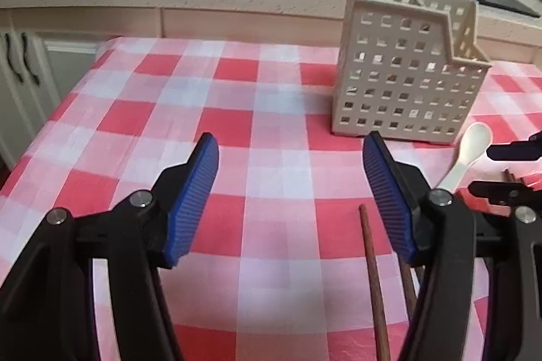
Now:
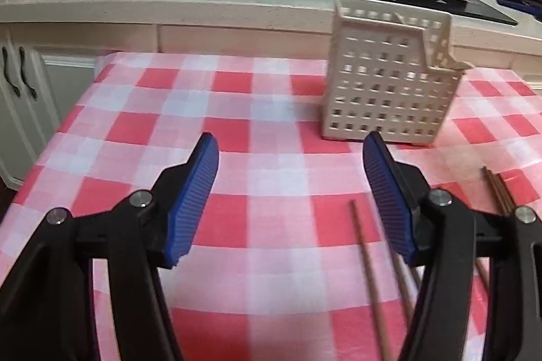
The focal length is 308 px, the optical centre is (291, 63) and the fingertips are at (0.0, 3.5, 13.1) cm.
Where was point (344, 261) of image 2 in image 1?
[349, 274]
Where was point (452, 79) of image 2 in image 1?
[476, 71]
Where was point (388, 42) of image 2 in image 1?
[407, 27]
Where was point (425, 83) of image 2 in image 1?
[447, 75]
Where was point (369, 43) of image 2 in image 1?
[386, 28]
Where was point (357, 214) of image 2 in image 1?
[366, 221]
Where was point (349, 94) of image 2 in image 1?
[362, 85]
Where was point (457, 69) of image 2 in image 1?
[482, 61]
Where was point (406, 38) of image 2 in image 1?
[426, 23]
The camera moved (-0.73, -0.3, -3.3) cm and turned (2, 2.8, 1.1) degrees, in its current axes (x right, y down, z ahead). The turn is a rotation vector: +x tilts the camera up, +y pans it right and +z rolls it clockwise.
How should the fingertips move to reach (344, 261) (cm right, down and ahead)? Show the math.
Same point in image 1: (349, 274)
Lens distortion: too large to triangulate
Estimated depth ~ 20.6 cm
Right of the camera ~ 4.2 cm
Down from the camera ~ 15.8 cm
Offset = (right, down, depth) - fingertips = (4.2, 15.8, 20.6) - (0.0, 3.5, 13.1) = (4.2, 12.3, 7.5) cm
Is that point where the fingertips would close? no
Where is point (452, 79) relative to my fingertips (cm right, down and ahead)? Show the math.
Same point in image 1: (476, 71)
Lens distortion: too large to triangulate
Estimated depth ~ 29.5 cm
Right of the camera ~ 17.1 cm
Down from the camera ~ 1.7 cm
Offset = (right, down, depth) - fingertips = (17.1, 1.7, 29.5) - (0.0, 3.5, 13.1) = (17.1, -1.8, 16.4) cm
Is that point where the fingertips would close? no
